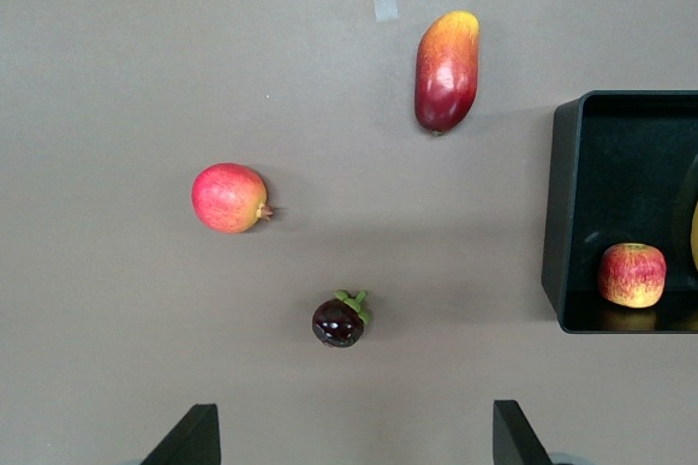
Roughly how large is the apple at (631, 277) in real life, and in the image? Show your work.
Physical span ~ 7.2 cm
Edges: (627, 305), (637, 242)
Apparent span = sqrt((637 - 627)**2 + (305 - 242)**2) = 64 px
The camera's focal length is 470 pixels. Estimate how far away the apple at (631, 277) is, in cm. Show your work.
Distance from the camera = focal length * physical span / apparent span = 470 * 7.2 / 64 = 52.9 cm
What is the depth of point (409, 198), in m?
0.546
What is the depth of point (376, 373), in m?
0.605
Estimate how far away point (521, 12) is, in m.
0.494
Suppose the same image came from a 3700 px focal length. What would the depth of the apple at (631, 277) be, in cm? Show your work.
Distance from the camera = focal length * physical span / apparent span = 3700 * 7.2 / 64 = 416.2 cm
